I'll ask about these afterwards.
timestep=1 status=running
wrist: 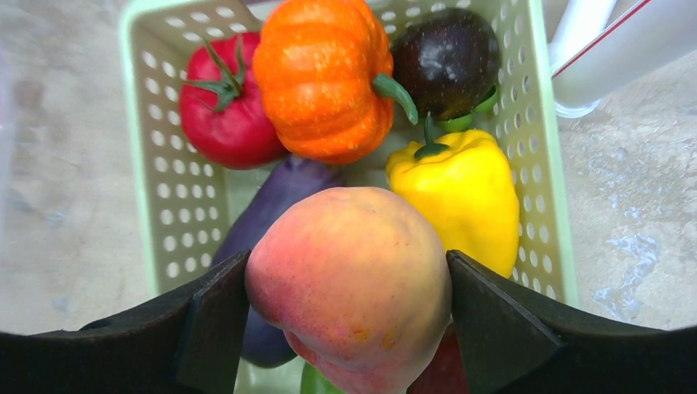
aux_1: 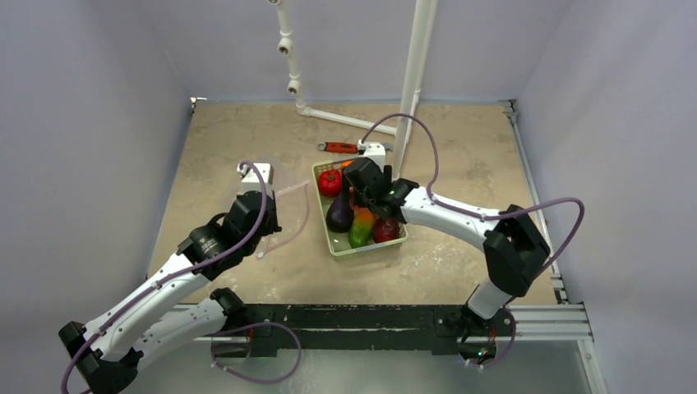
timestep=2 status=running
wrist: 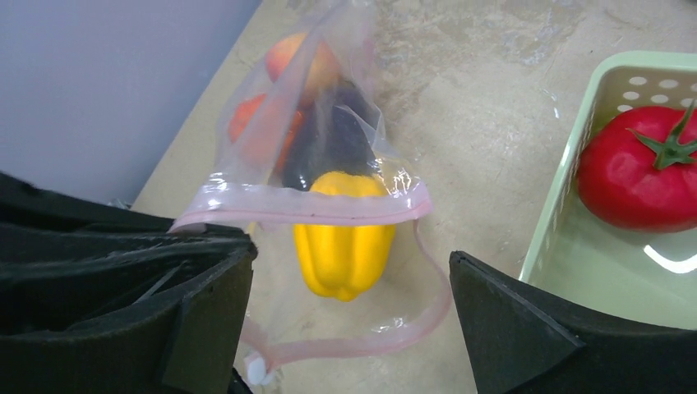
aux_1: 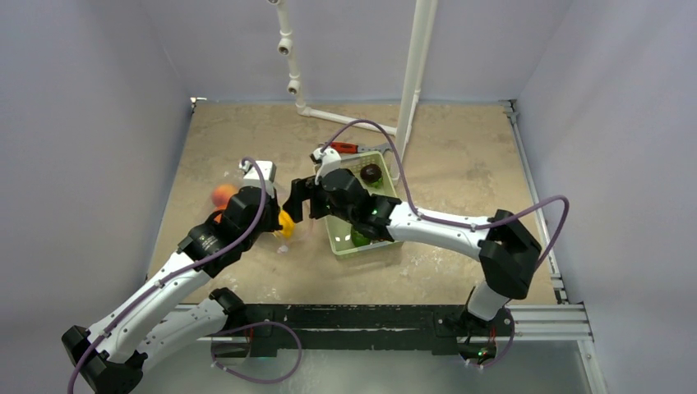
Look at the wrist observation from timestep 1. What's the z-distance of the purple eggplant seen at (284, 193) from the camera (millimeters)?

198 millimeters.

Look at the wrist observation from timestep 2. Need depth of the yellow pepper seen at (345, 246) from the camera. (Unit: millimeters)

240 millimeters.

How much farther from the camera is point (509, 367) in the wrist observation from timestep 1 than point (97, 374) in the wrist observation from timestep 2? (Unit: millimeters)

31 millimeters.

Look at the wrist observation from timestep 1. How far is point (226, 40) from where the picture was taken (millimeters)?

206 millimeters.

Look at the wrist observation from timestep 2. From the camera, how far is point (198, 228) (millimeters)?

149 millimeters.

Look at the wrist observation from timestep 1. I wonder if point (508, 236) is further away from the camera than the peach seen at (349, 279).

Yes.

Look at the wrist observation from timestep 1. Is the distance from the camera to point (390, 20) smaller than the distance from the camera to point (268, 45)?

No.

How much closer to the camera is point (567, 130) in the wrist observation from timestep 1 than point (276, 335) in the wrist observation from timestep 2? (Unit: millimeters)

126 millimeters.

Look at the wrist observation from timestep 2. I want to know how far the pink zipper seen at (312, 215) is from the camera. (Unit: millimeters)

142 millimeters.

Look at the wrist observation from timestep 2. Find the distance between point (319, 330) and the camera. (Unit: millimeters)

342 millimeters.

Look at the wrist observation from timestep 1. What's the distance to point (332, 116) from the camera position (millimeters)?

155 millimeters.

